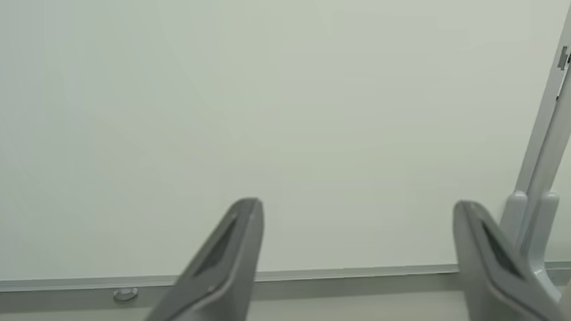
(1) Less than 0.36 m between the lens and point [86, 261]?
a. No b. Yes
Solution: a
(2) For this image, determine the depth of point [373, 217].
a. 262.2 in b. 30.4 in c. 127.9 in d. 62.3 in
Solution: b
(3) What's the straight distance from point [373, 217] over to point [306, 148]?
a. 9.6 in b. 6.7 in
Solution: b
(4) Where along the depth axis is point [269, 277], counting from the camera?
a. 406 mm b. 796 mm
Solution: b
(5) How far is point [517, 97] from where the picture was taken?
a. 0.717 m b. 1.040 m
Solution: a
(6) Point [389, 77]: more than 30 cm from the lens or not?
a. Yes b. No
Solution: a
